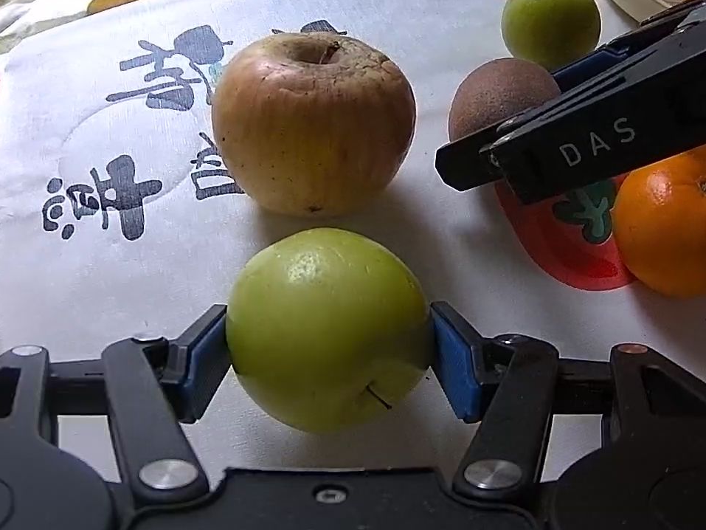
With x increasing rightward in the image, would sorting the list [the wrinkled brown apple @ (313, 114), the kiwi] by descending x leave it unchanged?
no

To bring the kiwi horizontally closer to the large green apple @ (330, 337), is moving it leftward in the image the wrong way?
no

If a sonar at the camera pinged, whose echo would come back last, the kiwi or the large green apple @ (330, 337)?
the kiwi

If the items were listed from top to bottom as they appear in the image, would the large green apple @ (330, 337) come before the kiwi?
no

Suppose a depth sensor's output is colored so far things are bright and near things are dark. Which of the kiwi or the large green apple @ (330, 337) shows up brighter?
the kiwi

